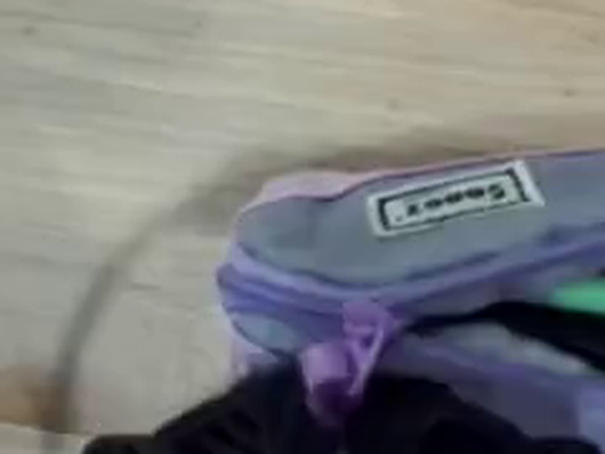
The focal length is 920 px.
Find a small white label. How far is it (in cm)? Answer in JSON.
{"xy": [432, 203], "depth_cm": 21.8}
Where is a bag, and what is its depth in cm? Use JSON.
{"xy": [381, 248], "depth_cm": 21.4}
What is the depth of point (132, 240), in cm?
27.4
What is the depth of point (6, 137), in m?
0.273
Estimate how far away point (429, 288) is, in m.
0.206
